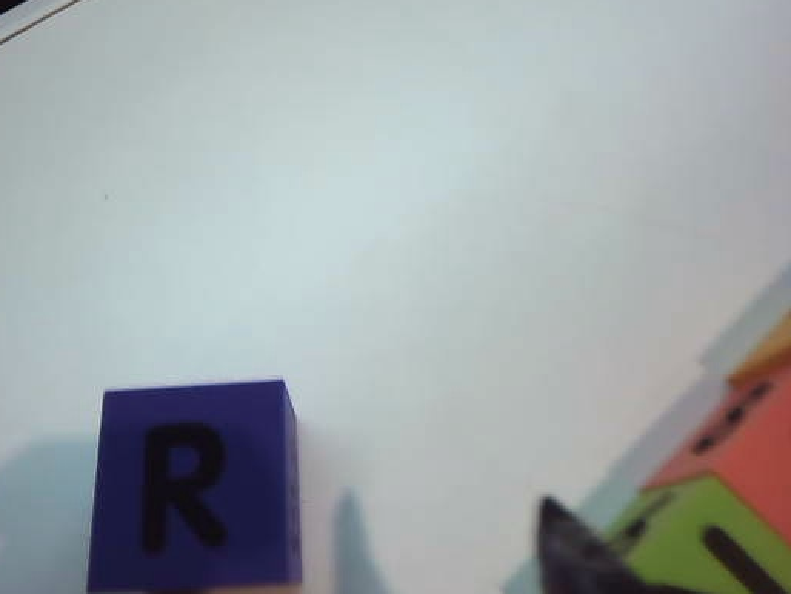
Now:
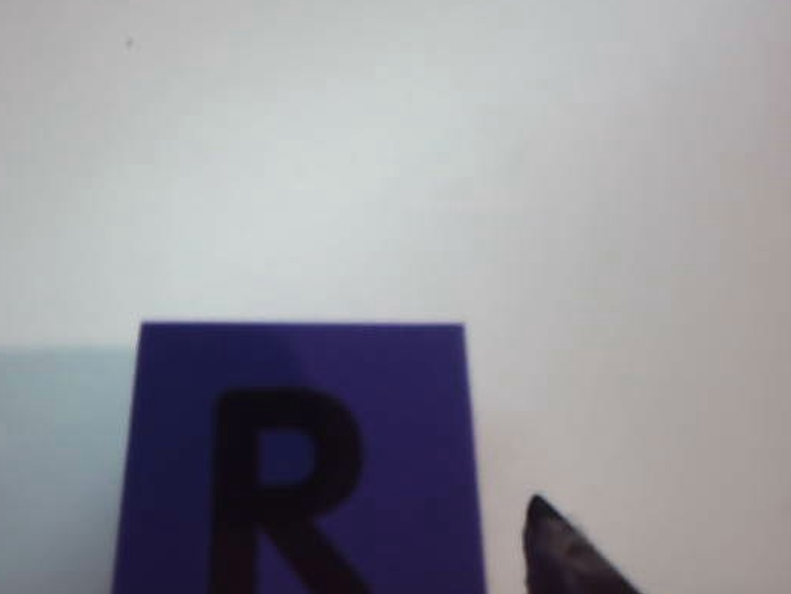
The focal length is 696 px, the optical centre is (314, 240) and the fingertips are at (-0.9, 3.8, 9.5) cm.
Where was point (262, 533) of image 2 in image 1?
[170, 506]
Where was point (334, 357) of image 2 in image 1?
[210, 403]
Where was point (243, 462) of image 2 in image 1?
[162, 464]
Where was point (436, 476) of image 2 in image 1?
[266, 465]
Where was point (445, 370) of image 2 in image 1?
[271, 405]
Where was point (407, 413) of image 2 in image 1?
[250, 431]
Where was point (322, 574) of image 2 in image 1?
[204, 520]
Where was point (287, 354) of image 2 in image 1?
[183, 404]
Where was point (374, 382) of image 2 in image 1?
[232, 415]
